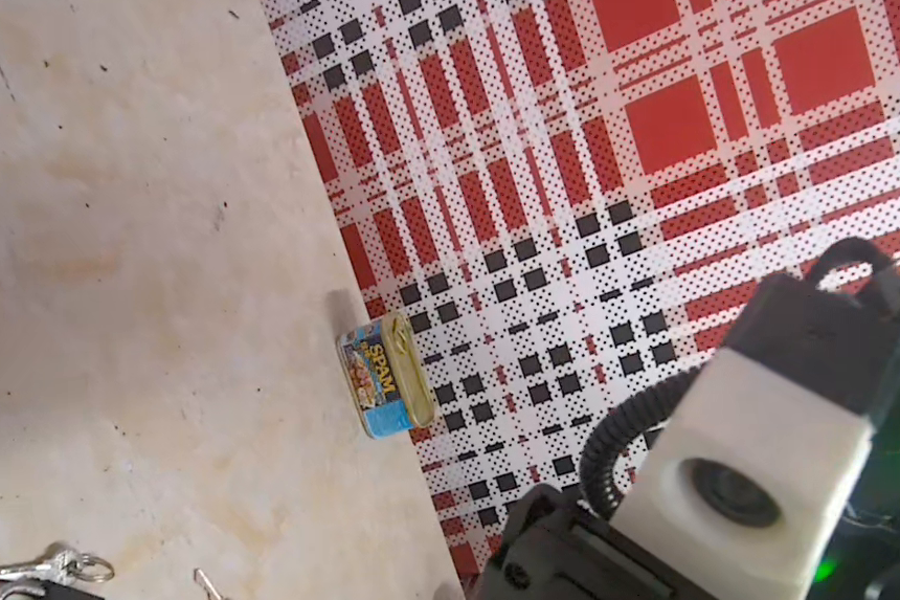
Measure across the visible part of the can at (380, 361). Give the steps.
True size ≈ 9.5 cm
Endpoints: (367, 322), (404, 430)
Size in the image = √((404 - 367)² + (430 - 322)²) = 114 px
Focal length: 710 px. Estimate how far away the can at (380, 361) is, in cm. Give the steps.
Depth = focal length · true size / size in the image = 710 · 9.5 / 114 = 59.2 cm
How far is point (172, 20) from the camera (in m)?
0.522
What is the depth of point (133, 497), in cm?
37.0
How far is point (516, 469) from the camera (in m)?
0.785
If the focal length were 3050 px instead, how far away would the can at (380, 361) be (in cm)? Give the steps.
Depth = focal length · true size / size in the image = 3050 · 9.5 / 114 = 254.2 cm
